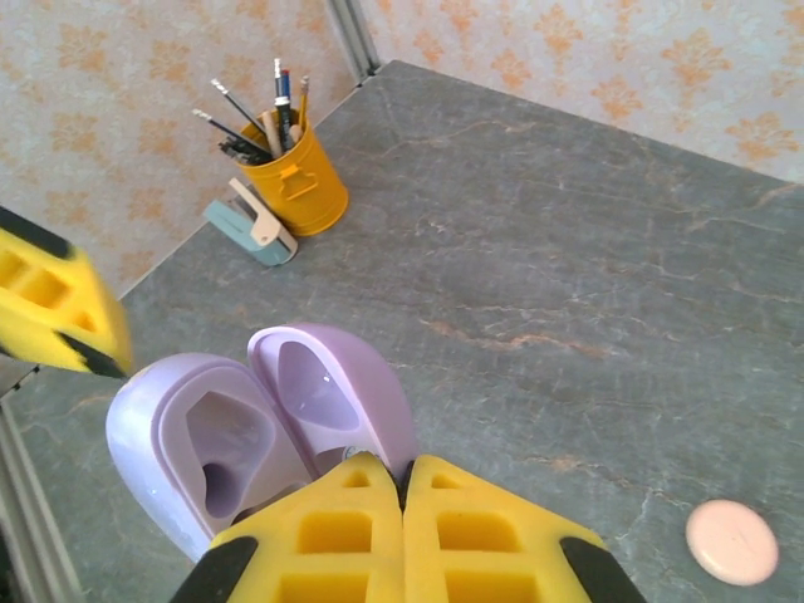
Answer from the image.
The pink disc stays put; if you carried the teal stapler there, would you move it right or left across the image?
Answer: right
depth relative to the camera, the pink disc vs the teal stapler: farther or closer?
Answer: closer
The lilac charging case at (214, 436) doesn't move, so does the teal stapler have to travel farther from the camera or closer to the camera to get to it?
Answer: closer
